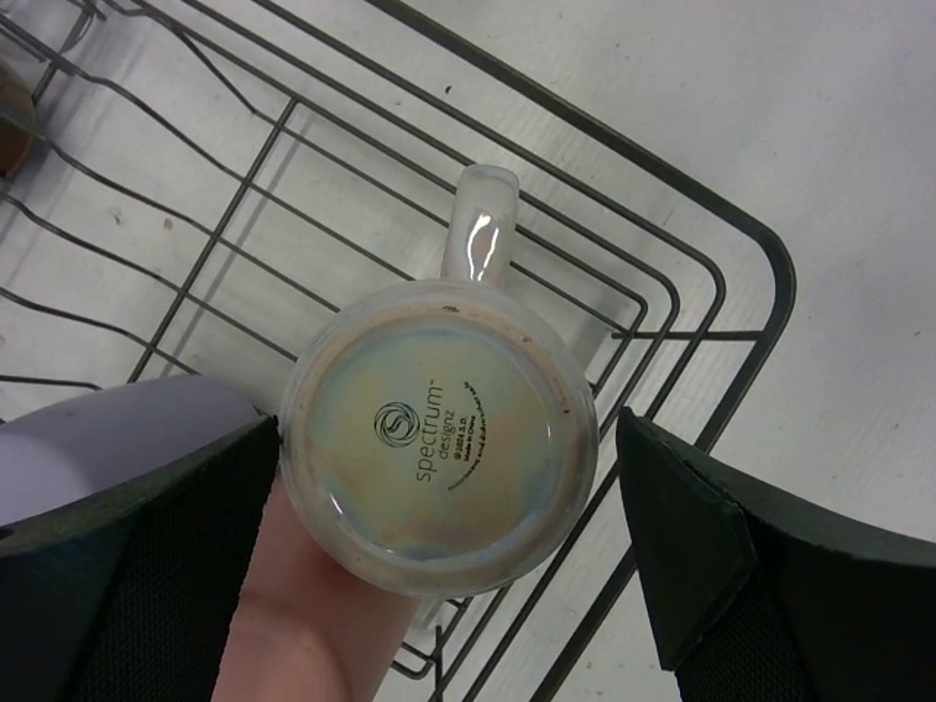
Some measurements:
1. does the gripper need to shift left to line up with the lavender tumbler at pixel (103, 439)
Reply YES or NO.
YES
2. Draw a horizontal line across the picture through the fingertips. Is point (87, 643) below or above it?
below
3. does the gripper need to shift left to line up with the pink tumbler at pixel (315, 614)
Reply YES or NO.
YES
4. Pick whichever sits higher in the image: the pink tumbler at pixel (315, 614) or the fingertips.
the fingertips
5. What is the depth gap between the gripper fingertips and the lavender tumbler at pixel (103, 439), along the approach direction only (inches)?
0.7 in
